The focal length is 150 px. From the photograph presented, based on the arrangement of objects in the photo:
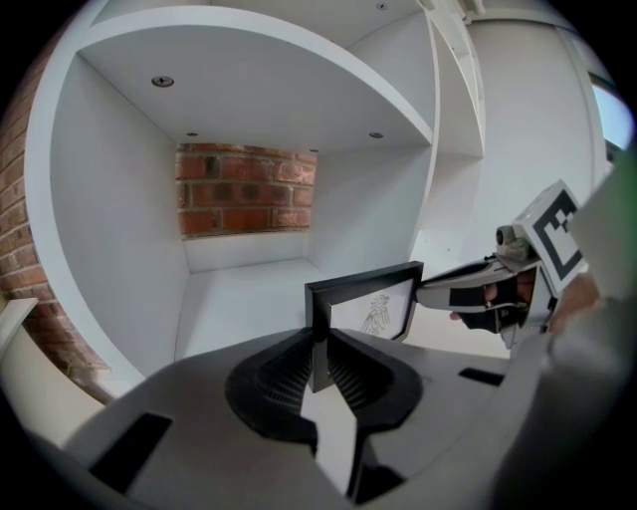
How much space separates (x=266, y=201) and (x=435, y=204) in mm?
805

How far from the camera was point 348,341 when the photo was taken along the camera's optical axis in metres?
0.085

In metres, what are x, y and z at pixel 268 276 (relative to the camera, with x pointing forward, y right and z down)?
(0.271, -0.096, 0.040)

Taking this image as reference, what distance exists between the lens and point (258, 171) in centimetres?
30.9

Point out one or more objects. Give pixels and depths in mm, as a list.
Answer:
- drawing [377, 312]: 135 mm

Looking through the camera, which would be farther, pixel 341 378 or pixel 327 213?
pixel 327 213

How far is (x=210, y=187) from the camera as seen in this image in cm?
26.6

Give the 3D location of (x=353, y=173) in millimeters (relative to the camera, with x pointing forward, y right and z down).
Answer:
(205, 51, -121)

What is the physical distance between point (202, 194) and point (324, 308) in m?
0.343

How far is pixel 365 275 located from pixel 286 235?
0.766ft

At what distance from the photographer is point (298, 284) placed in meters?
0.262

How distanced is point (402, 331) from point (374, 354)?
125mm

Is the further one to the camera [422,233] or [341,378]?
[422,233]

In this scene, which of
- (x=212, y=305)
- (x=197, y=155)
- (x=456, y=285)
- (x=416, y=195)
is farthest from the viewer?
(x=197, y=155)

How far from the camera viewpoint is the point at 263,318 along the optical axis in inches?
7.19

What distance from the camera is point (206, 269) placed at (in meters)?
0.252

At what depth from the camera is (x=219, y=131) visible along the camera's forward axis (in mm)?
136

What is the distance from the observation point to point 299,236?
1.107 ft
